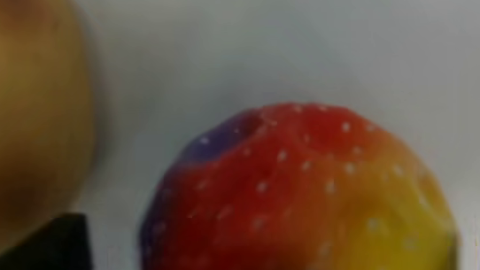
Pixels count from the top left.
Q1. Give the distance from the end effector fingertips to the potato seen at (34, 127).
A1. 2.3 inches

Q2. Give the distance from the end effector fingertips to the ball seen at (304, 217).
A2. 1.3 inches

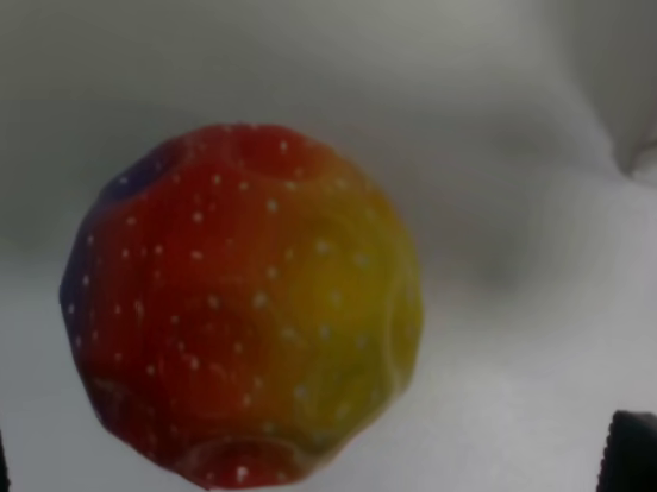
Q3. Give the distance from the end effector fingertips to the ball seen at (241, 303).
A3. 1.3 inches

